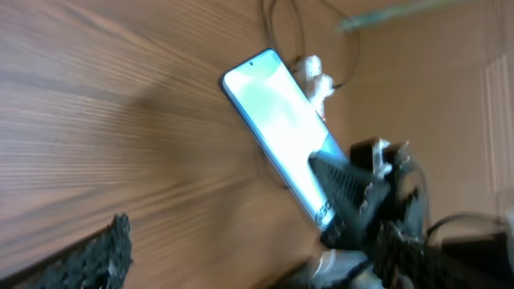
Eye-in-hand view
<question>lateral delta fingertips to the phone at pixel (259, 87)
(Unit: meters) Return JSON. Use signs: + is right.</question>
<answer>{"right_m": 0.002}</answer>
<question>if the hand moves 0.2 m straight ahead, does it still fall short of the phone
Return JSON.</question>
<answer>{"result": false}</answer>
<question>Up or down in my own frame, to aim at the phone? Return JSON.</question>
<answer>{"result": "up"}</answer>
